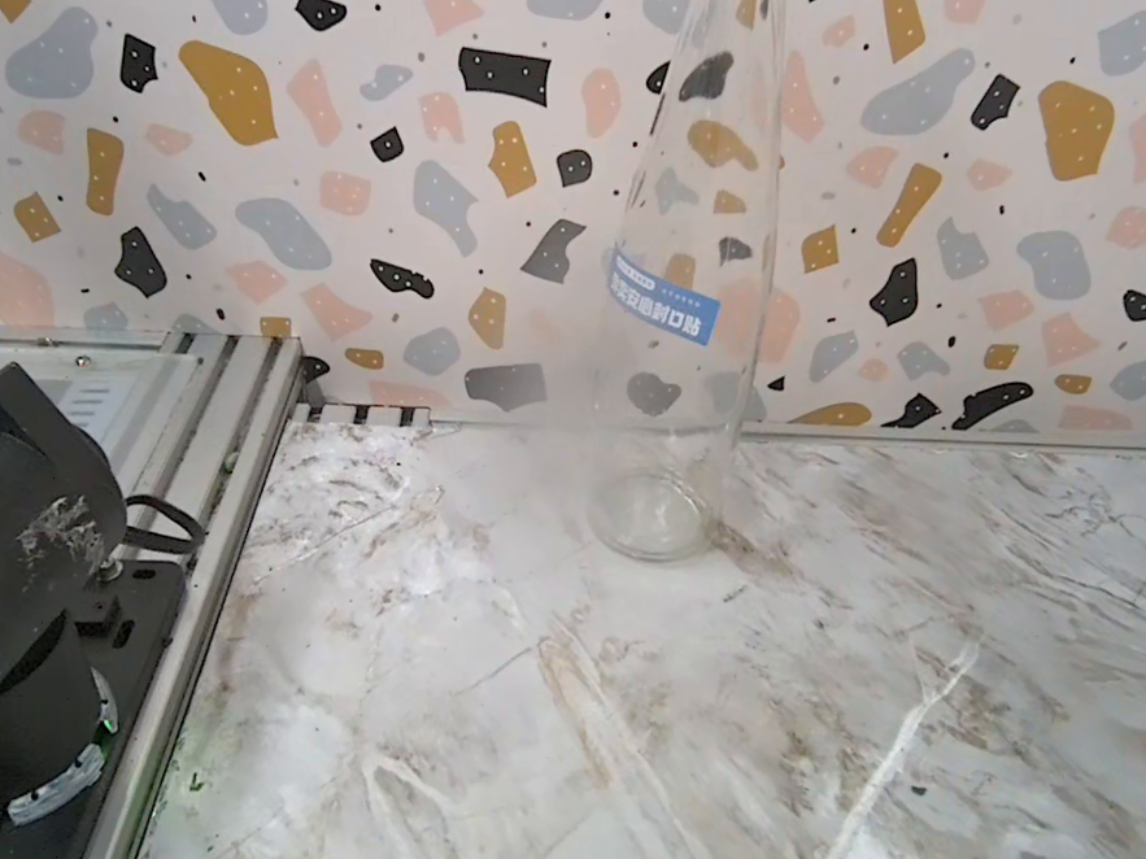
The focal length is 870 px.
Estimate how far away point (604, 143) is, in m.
0.526
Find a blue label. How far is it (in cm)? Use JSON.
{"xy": [661, 302], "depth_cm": 36.5}
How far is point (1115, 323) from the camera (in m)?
0.589
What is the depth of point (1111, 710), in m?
0.394
